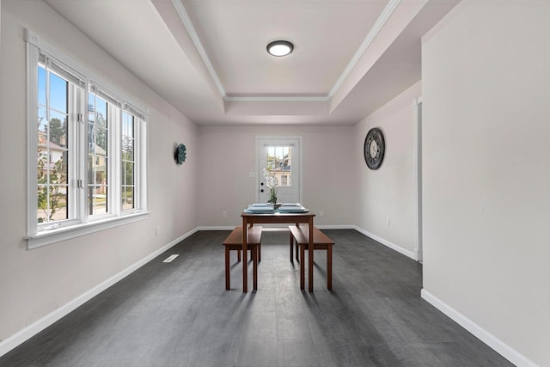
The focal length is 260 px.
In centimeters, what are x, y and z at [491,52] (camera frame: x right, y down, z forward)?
(136, -82, 164)

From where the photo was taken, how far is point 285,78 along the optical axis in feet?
13.1

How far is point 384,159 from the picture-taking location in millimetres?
4414

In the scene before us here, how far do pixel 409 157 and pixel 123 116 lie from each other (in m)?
3.74

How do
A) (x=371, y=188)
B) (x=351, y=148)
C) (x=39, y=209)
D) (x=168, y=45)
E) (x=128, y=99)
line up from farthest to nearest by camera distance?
(x=351, y=148), (x=371, y=188), (x=128, y=99), (x=168, y=45), (x=39, y=209)

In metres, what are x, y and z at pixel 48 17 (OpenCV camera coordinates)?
(-1.65, -1.21, 1.91)

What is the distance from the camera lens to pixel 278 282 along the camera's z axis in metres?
2.70

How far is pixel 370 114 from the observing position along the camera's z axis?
4.90 meters

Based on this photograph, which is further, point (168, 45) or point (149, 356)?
point (168, 45)

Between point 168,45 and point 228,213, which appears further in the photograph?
point 228,213

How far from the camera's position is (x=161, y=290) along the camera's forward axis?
8.21ft

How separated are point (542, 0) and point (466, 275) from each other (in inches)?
65.4

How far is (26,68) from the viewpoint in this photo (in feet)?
5.68

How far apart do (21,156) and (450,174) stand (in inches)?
119

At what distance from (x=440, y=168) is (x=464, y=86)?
62cm

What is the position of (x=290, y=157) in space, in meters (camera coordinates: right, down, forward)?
(0.36, -0.58, 5.86)

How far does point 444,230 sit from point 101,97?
10.8ft

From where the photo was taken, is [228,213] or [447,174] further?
[228,213]

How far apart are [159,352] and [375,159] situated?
4234 mm

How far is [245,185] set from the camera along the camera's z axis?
5.83 m

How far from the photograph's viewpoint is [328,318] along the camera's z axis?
1981 millimetres

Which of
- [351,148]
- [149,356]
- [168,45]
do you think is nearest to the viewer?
[149,356]

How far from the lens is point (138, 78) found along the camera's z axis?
3.22 meters
